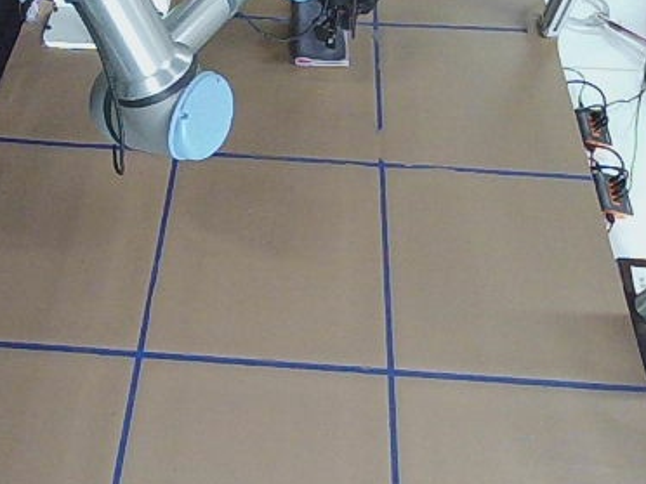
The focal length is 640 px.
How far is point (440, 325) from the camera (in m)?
1.052
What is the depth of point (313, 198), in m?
1.192
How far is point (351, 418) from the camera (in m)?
0.964
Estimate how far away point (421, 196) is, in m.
1.193
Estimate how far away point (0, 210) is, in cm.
117.7
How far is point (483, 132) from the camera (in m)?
1.284
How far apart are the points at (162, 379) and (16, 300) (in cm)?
28.7
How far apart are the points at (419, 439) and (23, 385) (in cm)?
60.7
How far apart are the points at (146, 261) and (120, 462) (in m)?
0.326
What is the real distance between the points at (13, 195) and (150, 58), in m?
0.561
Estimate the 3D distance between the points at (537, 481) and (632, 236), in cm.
57.9
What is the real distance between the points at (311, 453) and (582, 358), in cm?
45.9
